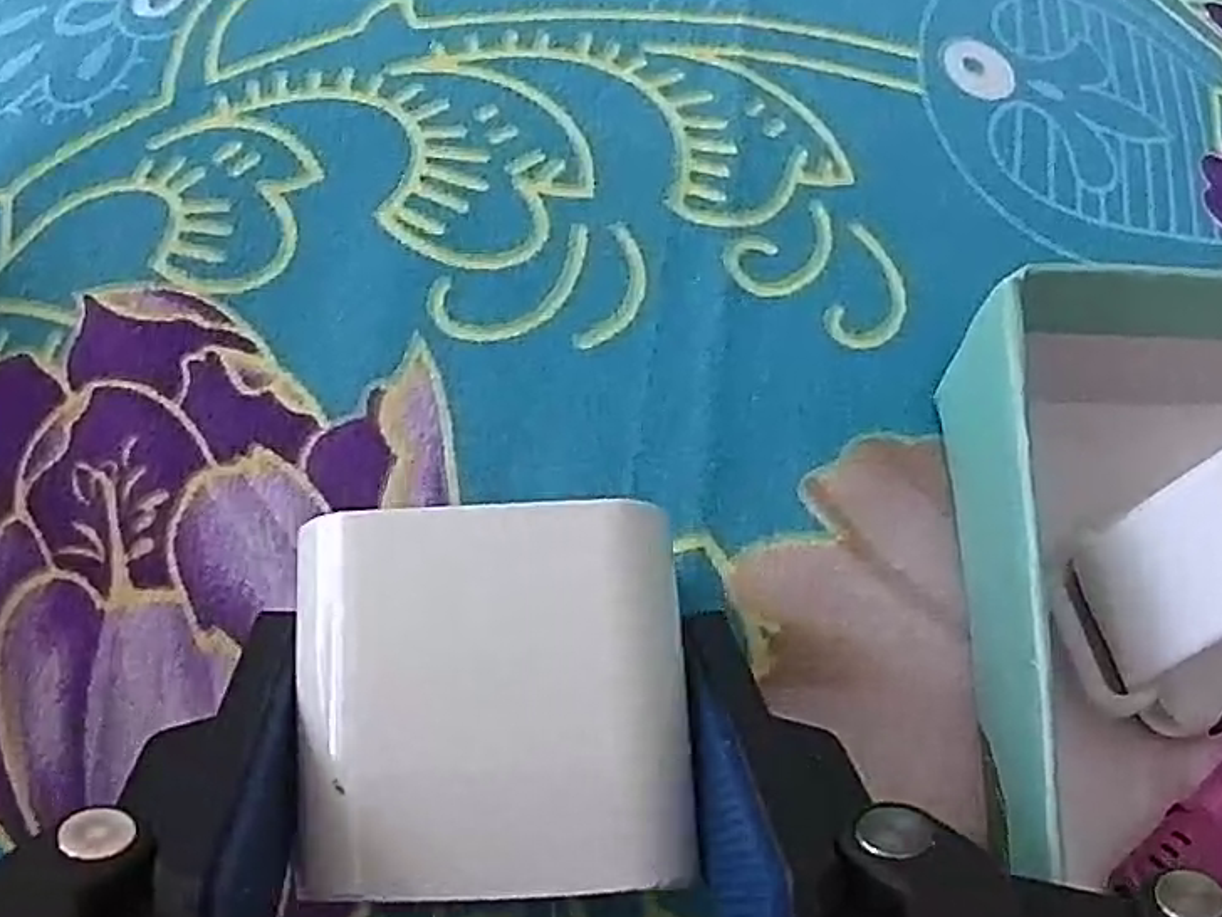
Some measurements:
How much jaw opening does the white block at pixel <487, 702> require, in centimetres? 4.0
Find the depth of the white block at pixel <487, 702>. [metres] 0.098
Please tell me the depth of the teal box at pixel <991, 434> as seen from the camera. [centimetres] 11.7
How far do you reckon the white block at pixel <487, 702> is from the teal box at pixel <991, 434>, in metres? 0.070
